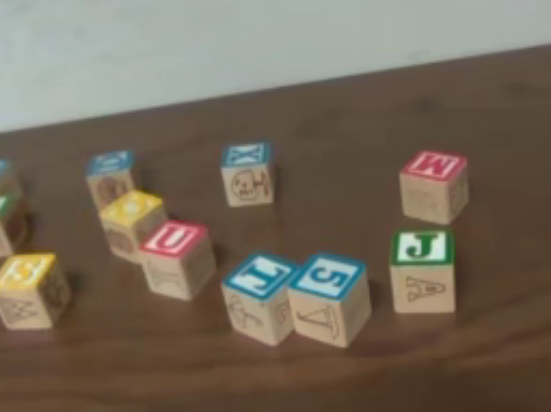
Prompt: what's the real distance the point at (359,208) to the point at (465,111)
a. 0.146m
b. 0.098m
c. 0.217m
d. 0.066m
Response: a

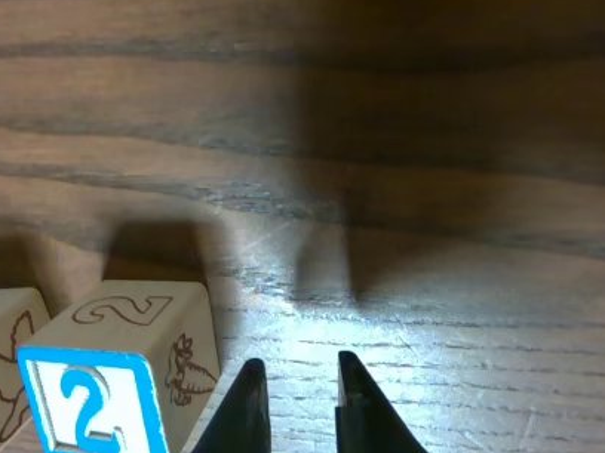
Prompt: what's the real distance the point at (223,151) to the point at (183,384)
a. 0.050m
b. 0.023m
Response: a

